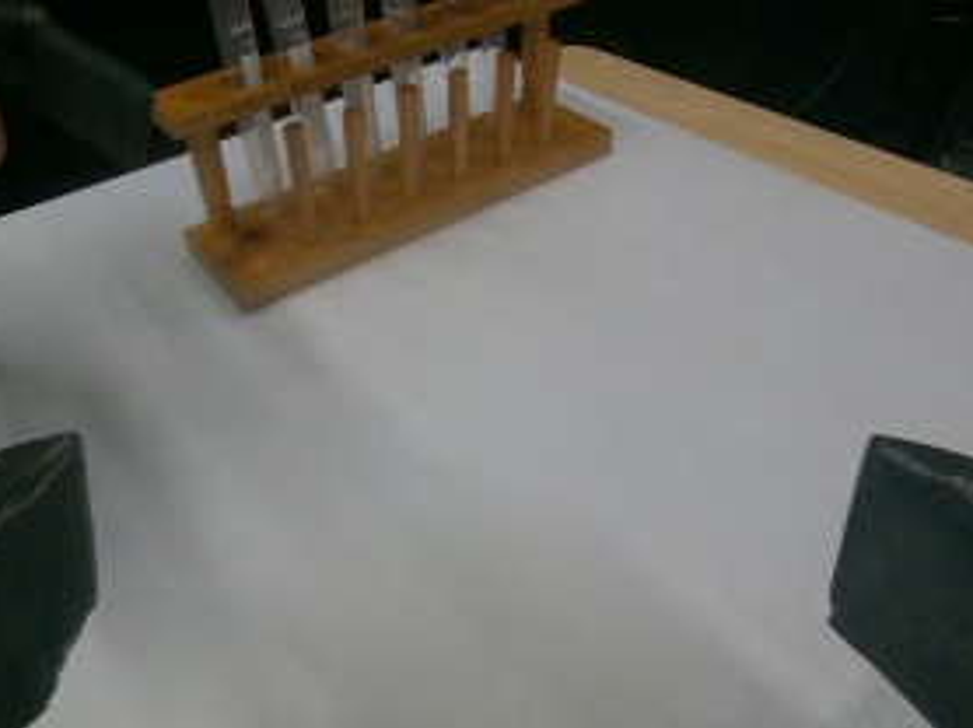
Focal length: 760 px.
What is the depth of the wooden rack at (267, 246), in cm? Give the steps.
Physical span: about 8.9 cm
Edge pixels: (359, 51), (417, 235)
Span in the image = sqrt((417 - 359)^2 + (235 - 51)^2) = 193 px
Depth = focal length * physical span / span in the image = 760 * 8.9 / 193 = 35.0 cm
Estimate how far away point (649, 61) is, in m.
1.453
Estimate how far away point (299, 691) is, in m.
0.227
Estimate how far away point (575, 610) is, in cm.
23.9
